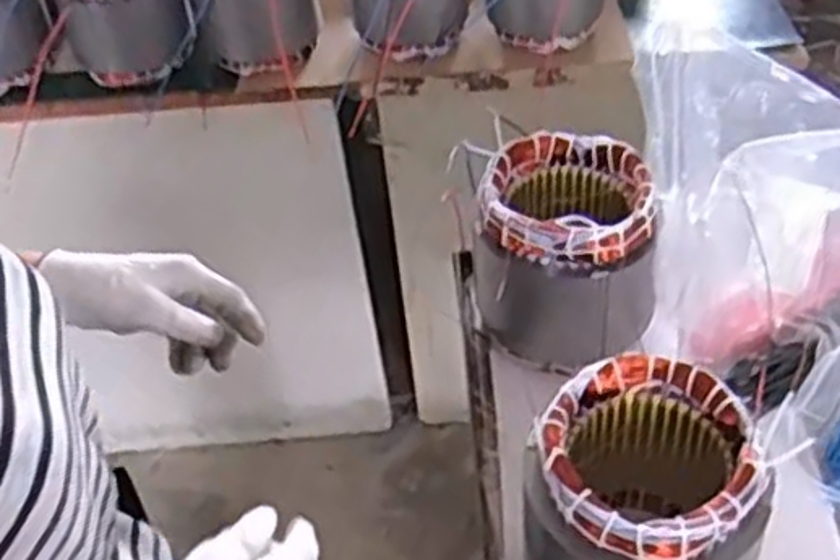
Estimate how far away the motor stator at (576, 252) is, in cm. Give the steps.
Endpoints: (566, 132), (566, 373)
Physical size ~ 20.5 cm
Apparent size = 373 - 132 = 241 px
Focal length ~ 1020 px
Depth = focal length * physical size / apparent size = 1020 * 20.5 / 241 = 86.8 cm
